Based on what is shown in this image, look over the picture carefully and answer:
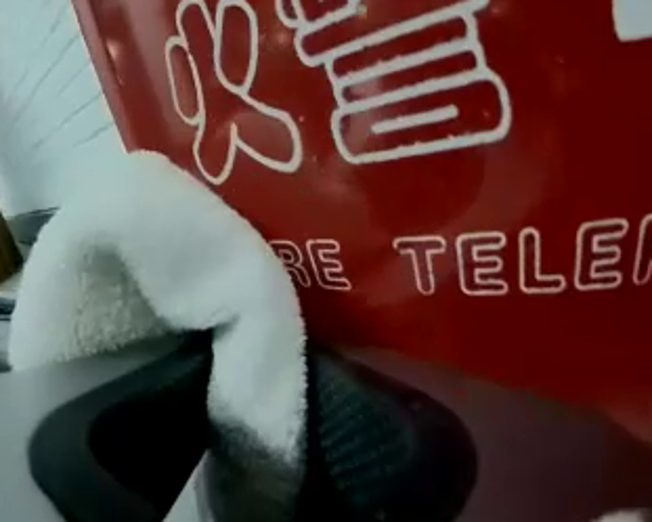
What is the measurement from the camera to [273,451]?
0.302 feet

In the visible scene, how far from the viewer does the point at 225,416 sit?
92 mm

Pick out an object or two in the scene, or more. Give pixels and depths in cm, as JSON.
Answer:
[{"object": "cloth", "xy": [160, 271], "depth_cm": 8.3}]

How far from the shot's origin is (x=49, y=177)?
0.723 meters

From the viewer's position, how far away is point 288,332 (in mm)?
96

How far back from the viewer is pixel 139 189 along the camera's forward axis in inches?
3.14

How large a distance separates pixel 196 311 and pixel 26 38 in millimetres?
956

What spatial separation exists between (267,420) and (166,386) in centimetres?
3.3

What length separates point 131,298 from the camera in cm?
8.4

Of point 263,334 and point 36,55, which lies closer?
point 263,334

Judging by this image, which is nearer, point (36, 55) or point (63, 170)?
point (36, 55)

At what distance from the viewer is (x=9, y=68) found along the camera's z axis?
1.768ft

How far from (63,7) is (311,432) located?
2.494 ft

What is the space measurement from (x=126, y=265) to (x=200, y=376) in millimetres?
38

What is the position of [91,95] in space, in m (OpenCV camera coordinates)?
(-0.452, -0.303, 0.445)

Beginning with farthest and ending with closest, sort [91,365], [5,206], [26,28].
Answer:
[5,206] → [26,28] → [91,365]

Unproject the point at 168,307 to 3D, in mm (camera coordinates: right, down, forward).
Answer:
(-45, 15, 87)

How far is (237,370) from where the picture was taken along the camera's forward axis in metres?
0.091
